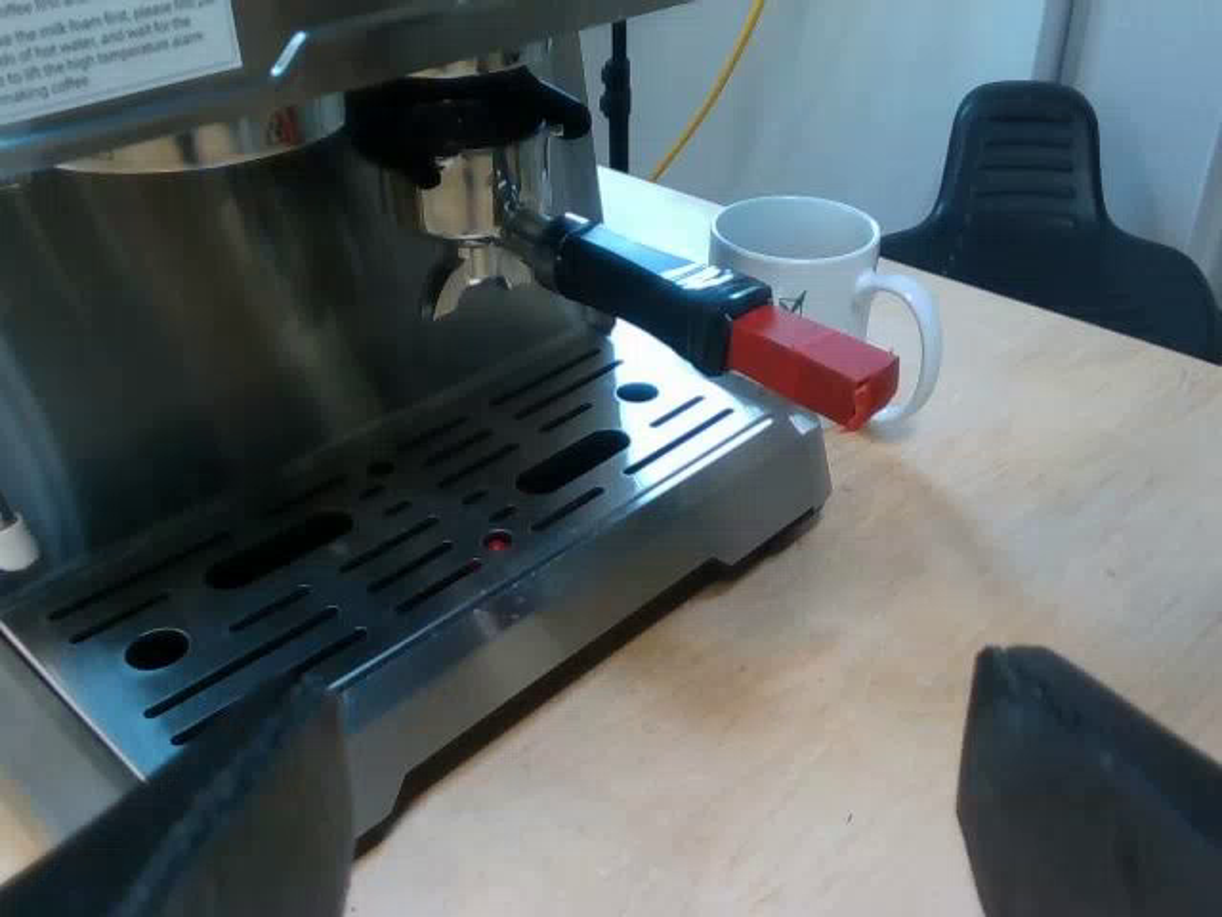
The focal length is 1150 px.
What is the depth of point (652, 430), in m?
0.472
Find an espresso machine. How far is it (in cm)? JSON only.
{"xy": [340, 425], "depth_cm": 46.1}
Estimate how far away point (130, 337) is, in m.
0.384
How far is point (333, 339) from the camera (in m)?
0.444
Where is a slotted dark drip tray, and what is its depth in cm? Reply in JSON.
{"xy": [325, 574], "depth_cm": 39.7}
